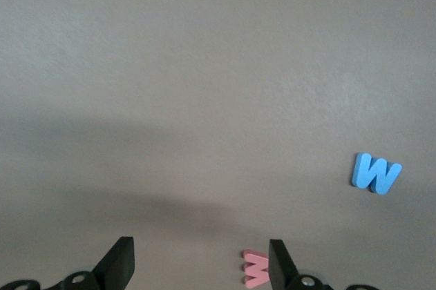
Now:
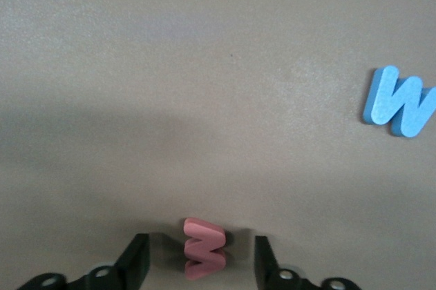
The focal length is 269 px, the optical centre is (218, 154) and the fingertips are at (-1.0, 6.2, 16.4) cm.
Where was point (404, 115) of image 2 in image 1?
[377, 181]
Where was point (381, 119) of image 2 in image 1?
[363, 185]
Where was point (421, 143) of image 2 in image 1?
[389, 198]
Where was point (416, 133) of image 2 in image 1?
[385, 192]
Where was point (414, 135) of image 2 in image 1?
[384, 193]
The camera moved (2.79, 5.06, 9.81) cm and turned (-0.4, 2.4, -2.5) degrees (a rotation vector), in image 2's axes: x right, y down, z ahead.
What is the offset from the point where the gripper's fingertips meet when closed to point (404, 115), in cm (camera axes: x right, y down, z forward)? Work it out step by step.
Same point in image 1: (377, 181)
Lens distortion: small
Corrected for the turn = (377, 181) rotated by (0.4, -2.4, 2.5) degrees = (361, 185)
Shift in y = 185 - 115 = 70 px
Pixels from centre = 185 - 154 = 31 px
Depth = (focal length * move down - pixels from centre * move ahead) / shift = (269 * 5.06 - 31 * 9.81) / 70 = (1361.14 - 304.11) / 70 = 1057.03 / 70 = 15.1 cm
Right of the camera ≈ 10.6 cm
Down from the camera ≈ -2.2 cm
From the fingertips = (right, down, depth) - fingertips = (10.6, -2.2, 15.1) - (-1.0, 6.2, 16.4) = (11.6, -8.4, -1.3) cm
Would the fingertips close on that exact spot? no
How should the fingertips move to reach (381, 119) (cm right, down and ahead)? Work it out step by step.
Same point in image 1: (363, 185)
Lens distortion: small
Corrected for the turn = (363, 185) rotated by (0.4, -2.4, 2.5) degrees = (347, 188)
Shift in y = 188 - 119 = 69 px
Pixels from centre = 188 - 154 = 34 px
Depth = (focal length * move down - pixels from centre * move ahead) / shift = (269 * 5.06 - 34 * 9.81) / 69 = (1361.14 - 333.54) / 69 = 1027.6 / 69 = 14.9 cm
Right of the camera ≈ 9.2 cm
Down from the camera ≈ -1.9 cm
From the fingertips = (right, down, depth) - fingertips = (9.2, -1.9, 14.9) - (-1.0, 6.2, 16.4) = (10.2, -8.1, -1.5) cm
Would the fingertips close on that exact spot? no
